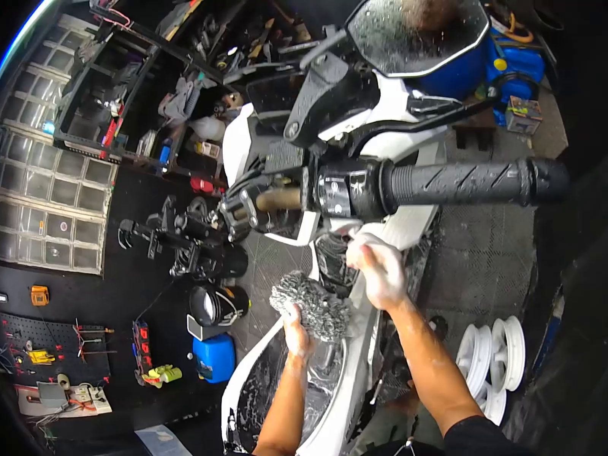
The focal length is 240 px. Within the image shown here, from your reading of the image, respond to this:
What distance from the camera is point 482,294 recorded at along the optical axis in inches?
37.39

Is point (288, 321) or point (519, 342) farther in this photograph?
point (519, 342)

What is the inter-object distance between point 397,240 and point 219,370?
6.366 feet

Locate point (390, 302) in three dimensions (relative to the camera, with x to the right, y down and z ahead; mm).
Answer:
(121, 106, 305)

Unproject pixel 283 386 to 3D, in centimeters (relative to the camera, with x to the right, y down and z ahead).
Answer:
(-5.2, 34.6, 42.7)

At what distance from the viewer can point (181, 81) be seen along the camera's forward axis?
1177 mm

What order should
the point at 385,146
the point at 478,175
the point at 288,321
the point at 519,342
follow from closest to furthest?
1. the point at 478,175
2. the point at 385,146
3. the point at 288,321
4. the point at 519,342

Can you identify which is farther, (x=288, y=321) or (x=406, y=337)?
(x=288, y=321)

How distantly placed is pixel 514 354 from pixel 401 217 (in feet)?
2.67

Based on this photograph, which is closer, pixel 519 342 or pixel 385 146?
pixel 385 146

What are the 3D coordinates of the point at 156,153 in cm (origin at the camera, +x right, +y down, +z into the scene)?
(-99.3, -49.0, 128.2)

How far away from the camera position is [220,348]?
5.457 ft

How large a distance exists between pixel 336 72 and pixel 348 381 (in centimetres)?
74.8

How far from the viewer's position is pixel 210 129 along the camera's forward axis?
5.032 feet

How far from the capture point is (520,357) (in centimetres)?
52.3

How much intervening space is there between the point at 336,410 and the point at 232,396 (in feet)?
1.34

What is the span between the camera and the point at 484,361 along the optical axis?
2.082 ft

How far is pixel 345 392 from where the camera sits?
22.81 inches

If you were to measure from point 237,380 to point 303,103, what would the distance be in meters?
0.90

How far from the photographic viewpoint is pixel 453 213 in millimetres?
1061

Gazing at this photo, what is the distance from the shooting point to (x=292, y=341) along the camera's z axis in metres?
0.48

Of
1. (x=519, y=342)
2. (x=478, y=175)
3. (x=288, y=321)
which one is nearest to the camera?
(x=478, y=175)

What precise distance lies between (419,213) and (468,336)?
853 millimetres
